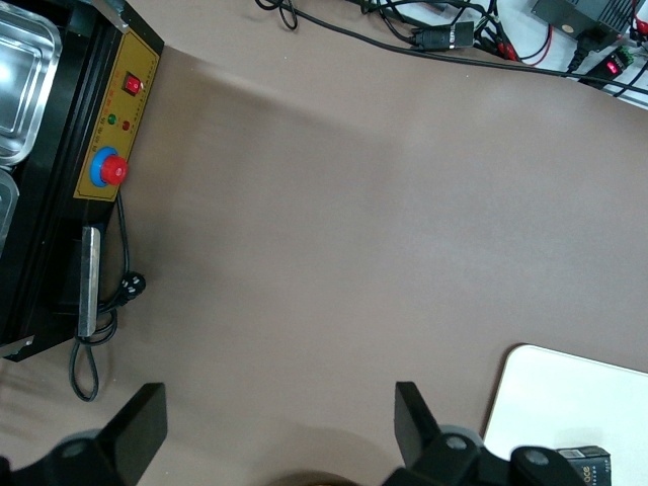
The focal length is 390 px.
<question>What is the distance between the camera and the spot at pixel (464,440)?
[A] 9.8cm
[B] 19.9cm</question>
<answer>[A]</answer>
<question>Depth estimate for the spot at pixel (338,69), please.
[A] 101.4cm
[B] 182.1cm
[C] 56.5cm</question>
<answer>[C]</answer>
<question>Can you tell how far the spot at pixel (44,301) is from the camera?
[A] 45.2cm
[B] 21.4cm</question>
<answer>[A]</answer>
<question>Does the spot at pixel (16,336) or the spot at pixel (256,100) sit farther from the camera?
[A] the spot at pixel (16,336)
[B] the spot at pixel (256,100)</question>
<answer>[B]</answer>
